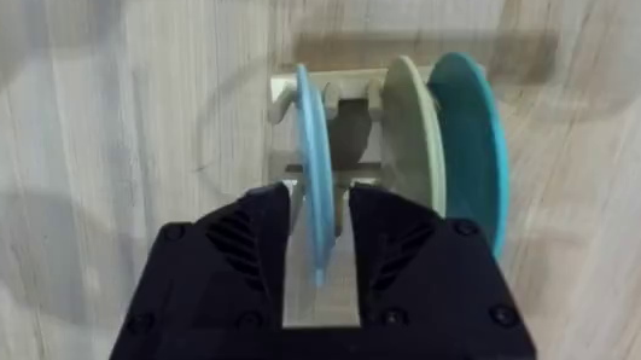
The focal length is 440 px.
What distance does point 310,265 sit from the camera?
13.06 inches

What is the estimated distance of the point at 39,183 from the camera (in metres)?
0.329

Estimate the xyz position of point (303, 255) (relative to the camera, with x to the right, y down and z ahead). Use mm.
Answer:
(-13, 56, 329)

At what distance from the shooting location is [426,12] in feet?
0.842

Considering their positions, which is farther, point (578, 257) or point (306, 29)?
point (578, 257)

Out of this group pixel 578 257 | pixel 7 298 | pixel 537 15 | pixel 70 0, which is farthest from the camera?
pixel 7 298

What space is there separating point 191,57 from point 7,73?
5.20 inches

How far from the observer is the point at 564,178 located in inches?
11.29

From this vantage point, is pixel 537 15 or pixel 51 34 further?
pixel 51 34

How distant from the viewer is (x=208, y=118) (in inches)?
11.66

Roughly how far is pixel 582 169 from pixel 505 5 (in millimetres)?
117

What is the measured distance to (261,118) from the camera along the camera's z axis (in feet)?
0.959

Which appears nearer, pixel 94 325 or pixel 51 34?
pixel 51 34

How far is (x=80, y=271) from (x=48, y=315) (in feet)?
0.203

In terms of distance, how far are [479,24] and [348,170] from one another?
0.119 meters

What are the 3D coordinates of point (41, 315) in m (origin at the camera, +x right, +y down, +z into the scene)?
(-0.240, 0.117, 0.381)

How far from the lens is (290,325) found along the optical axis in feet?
1.167

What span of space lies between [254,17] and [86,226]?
20.8 centimetres

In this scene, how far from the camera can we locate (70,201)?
0.333 meters

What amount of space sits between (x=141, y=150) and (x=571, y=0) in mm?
287

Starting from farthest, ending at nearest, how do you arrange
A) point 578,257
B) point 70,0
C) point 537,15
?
point 578,257, point 70,0, point 537,15

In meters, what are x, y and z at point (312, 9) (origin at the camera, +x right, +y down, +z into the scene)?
(-0.005, -0.103, 0.262)

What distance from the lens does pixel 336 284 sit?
33.6cm
